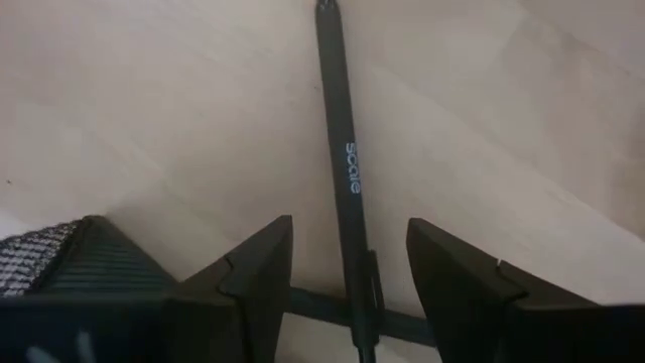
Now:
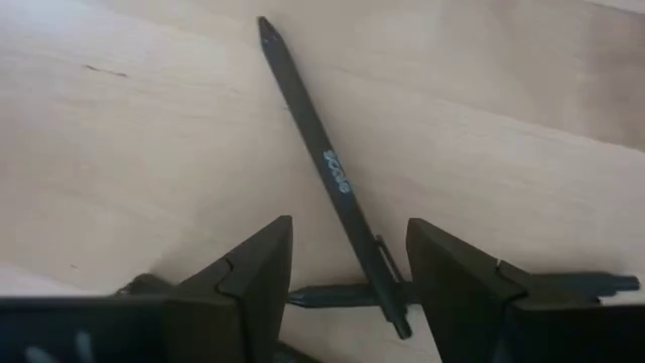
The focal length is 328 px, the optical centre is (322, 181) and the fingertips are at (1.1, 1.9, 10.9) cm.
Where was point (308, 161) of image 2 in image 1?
[324, 150]
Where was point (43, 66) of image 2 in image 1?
out of view
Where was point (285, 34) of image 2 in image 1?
[342, 6]
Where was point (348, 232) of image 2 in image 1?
[342, 235]
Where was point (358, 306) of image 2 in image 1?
[328, 321]
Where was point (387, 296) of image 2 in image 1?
[361, 318]
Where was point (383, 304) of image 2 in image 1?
[355, 326]
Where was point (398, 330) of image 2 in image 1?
[362, 360]
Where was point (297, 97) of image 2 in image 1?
[336, 77]
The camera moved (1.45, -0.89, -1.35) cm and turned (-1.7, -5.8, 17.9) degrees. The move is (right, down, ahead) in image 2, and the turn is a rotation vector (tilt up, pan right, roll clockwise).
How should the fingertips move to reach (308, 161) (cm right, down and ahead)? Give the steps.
Same point in image 1: (324, 150)
Lens distortion: small
With the camera's turn undone = (324, 150) rotated by (1.7, 5.8, -17.9) degrees = (346, 136)
Shift in x = 346 - 308 = 38 px
Pixels from centre = 346 - 322 = 24 px
Depth = (focal length * move right - pixels from centre * move ahead) / shift = (328 * 1.45 - 24 * (-1.35)) / 38 = (475.6 - (-32.4)) / 38 = 508 / 38 = 13.4 cm
Right of the camera = (x - centre x) * depth / focal length = (308 - 322) * 13.4 / 328 = -0.6 cm
Down from the camera = (y - centre y) * depth / focal length = (161 - 181) * 13.4 / 328 = -0.8 cm
From the fingertips = (right, down, depth) - fingertips = (-0.6, -0.8, 13.4) - (1.1, 1.9, 10.9) = (-1.7, -2.7, 2.5) cm
Would the fingertips close on that exact spot? no
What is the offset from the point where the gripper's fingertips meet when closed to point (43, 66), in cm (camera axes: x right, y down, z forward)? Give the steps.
Same point in image 1: out of view, so can't triangulate
Estimated depth ≈ 15.6 cm
Right of the camera ≈ -13.5 cm
Down from the camera ≈ -5.6 cm
From the fingertips = (right, down, depth) - fingertips = (-13.5, -5.6, 15.6) - (1.1, 1.9, 10.9) = (-14.6, -7.5, 4.7) cm
Would the fingertips close on that exact spot? no
